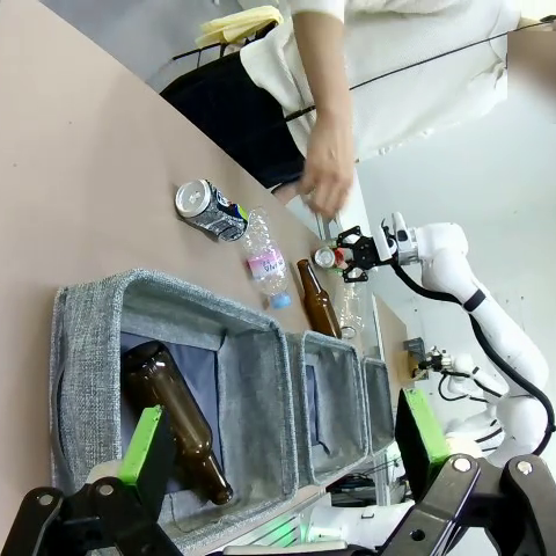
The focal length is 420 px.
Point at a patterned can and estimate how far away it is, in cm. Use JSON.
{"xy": [202, 203], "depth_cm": 50.1}
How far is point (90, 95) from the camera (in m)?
0.414
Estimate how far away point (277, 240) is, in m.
0.794
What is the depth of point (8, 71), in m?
0.315
